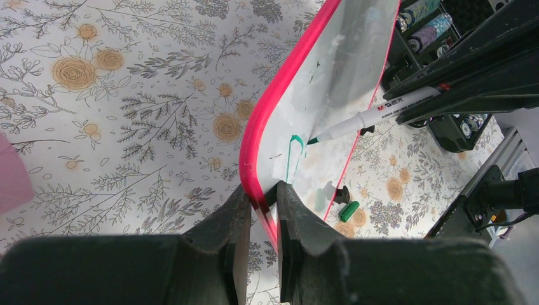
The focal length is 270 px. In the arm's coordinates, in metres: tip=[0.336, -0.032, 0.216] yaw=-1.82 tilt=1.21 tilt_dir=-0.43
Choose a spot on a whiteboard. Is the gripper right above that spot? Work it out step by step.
Whiteboard: at (320, 89)
Spot straight below the gripper: (193, 216)
Offset right in the picture ≈ 0.029 m
Offset up in the picture ≈ 0.062 m
Picture right, in the arm's axes = (cos(yaw), sin(yaw)) = (cos(-1.82), sin(-1.82)) = (-0.247, -0.969)
Picture up, in the arm's axes = (-sin(yaw), cos(yaw)) = (0.969, -0.247)
Move = offset right × picture right + offset up × picture up = 0.029 × (-0.247, -0.969) + 0.062 × (0.969, -0.247) = (0.053, -0.043) m
Goal = tip + move = (0.336, -0.032) + (0.053, -0.043) = (0.389, -0.075) m
Length of the move = √(0.053² + (-0.043)²) = 0.068 m
Lined up (within 0.02 m)? 0.068 ≥ 0.02, so no
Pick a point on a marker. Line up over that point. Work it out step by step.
Marker: at (379, 114)
Spot straight below the gripper: (193, 216)
Offset right in the picture ≈ 0.058 m
Offset up in the picture ≈ 0.045 m
Picture right, in the arm's axes = (cos(yaw), sin(yaw)) = (cos(-1.82), sin(-1.82)) = (-0.247, -0.969)
Picture up, in the arm's axes = (-sin(yaw), cos(yaw)) = (0.969, -0.247)
Move = offset right × picture right + offset up × picture up = 0.058 × (-0.247, -0.969) + 0.045 × (0.969, -0.247) = (0.029, -0.067) m
Goal = tip + move = (0.336, -0.032) + (0.029, -0.067) = (0.365, -0.099) m
Length of the move = √(0.029² + (-0.067)²) = 0.073 m
Lined up to begin with (within 0.02 m)? 0.073 ≥ 0.02, so no
